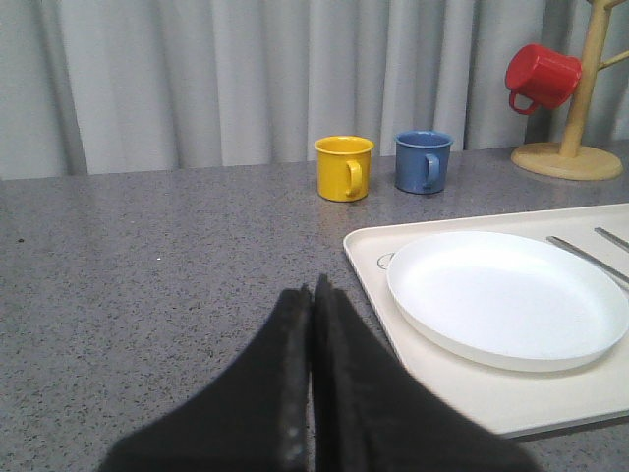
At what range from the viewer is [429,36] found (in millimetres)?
760

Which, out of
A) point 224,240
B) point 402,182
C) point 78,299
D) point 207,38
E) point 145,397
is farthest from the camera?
point 207,38

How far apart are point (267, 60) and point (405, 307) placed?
0.489 metres

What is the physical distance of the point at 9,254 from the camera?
1.681 ft

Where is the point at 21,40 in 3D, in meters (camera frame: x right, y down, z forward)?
(-0.399, -0.235, 0.659)

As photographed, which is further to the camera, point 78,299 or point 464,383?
point 78,299

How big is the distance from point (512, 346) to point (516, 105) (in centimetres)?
48.0

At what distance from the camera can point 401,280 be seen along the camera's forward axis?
44.1 centimetres

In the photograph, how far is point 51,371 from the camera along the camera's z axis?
1.147ft

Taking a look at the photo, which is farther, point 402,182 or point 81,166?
point 81,166

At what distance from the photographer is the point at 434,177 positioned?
2.047ft

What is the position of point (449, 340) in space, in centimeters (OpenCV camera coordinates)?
(9.6, 9.0, 34.6)

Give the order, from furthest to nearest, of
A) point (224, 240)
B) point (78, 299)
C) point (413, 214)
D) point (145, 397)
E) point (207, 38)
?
point (207, 38) → point (413, 214) → point (224, 240) → point (78, 299) → point (145, 397)

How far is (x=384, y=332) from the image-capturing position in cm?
38.3

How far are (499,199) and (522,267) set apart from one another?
0.189 m

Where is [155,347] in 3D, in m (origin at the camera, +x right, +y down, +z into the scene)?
(-0.122, 0.102, 0.371)

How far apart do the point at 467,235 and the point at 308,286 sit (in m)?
0.177

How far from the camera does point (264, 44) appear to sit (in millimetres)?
720

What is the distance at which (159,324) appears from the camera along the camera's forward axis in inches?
15.65

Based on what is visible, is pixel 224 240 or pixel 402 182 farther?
pixel 402 182

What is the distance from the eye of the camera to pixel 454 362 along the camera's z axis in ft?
1.147

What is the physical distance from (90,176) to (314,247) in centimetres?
41.4

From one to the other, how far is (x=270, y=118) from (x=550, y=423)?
0.590 m
